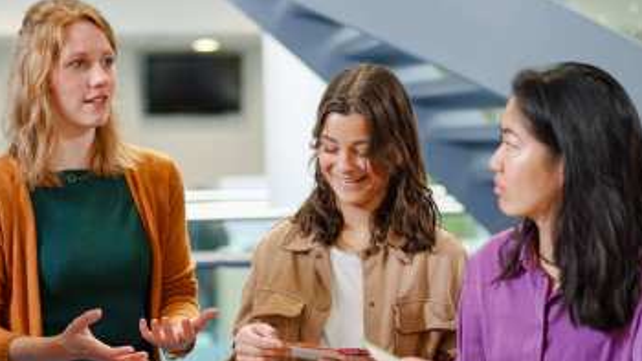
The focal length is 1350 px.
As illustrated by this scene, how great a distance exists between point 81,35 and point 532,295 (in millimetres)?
1218

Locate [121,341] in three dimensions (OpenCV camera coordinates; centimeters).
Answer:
(-46, 38, 311)

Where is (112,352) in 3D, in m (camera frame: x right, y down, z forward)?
(-0.43, 0.35, 2.74)

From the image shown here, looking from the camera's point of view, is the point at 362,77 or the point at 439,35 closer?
the point at 362,77

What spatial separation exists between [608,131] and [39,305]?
133 centimetres

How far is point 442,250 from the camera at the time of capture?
3.11 m

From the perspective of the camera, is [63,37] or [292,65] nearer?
[63,37]

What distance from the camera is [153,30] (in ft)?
39.4

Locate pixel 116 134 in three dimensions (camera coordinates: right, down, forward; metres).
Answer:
(-0.49, -0.11, 3.22)

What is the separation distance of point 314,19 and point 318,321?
3535 millimetres

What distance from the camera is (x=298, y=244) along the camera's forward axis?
3134mm

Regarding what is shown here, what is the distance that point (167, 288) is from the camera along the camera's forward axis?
10.7 ft

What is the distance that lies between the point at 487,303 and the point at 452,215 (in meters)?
4.88

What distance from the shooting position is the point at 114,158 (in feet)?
10.4

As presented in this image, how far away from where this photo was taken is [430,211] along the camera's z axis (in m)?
3.14

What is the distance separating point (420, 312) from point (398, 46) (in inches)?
111

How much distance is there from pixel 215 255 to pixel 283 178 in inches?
158

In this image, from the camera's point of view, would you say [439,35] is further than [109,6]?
No

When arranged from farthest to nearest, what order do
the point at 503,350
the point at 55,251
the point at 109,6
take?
the point at 109,6 → the point at 55,251 → the point at 503,350

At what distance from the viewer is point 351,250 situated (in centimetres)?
311

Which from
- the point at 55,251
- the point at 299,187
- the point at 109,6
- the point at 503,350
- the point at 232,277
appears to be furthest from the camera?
the point at 109,6

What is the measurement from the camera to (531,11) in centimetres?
578

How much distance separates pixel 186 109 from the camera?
44.8 feet
